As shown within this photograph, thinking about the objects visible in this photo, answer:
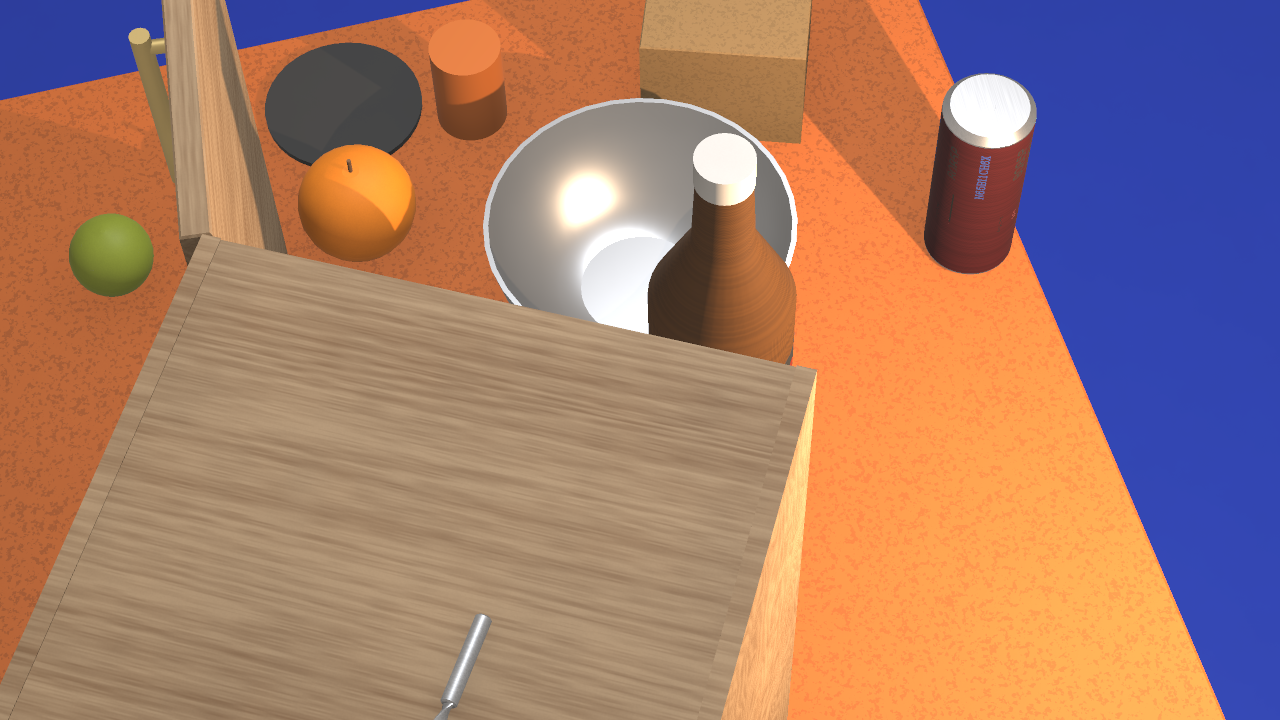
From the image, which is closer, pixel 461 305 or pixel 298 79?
pixel 461 305

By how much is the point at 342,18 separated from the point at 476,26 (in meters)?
1.229

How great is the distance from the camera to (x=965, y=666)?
1323 millimetres

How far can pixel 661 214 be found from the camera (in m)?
1.476

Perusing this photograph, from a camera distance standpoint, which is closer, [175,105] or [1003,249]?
[175,105]

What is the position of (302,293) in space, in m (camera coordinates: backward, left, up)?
(-1.002, 0.140, 0.028)

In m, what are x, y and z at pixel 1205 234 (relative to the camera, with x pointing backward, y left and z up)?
(-2.506, -0.586, 0.130)

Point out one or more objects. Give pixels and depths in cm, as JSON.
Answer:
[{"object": "coaster", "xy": [343, 101], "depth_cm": 153.3}, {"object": "box", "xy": [730, 60], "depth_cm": 145.1}]

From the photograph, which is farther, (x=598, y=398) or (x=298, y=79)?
(x=298, y=79)

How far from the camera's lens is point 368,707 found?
2.961ft

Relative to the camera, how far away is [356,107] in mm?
1530

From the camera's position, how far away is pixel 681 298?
1.202m

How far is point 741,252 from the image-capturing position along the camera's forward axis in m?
1.177

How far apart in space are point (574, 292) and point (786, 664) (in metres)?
0.352

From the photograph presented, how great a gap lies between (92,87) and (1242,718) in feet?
4.044

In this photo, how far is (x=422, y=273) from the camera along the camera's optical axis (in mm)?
1467

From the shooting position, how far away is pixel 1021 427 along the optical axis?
1.402 metres

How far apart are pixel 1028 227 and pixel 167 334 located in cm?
164.1
